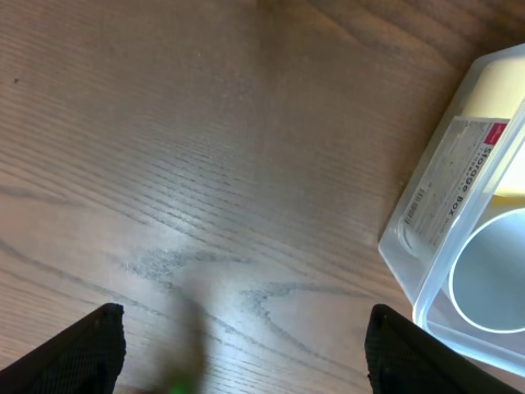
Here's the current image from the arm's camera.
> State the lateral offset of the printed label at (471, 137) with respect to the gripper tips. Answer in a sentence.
Measured left/right from the fingertips, the printed label at (471, 137) sits 13.8 cm to the right.
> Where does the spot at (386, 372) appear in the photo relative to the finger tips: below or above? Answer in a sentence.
In the photo, the spot at (386, 372) is below the finger tips.
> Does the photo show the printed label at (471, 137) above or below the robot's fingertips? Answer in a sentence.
The printed label at (471, 137) appears above the robot's fingertips in the photo.
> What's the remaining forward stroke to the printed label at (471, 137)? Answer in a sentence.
The along-axis distance from the fingertips to the printed label at (471, 137) works out to 13.2 cm.
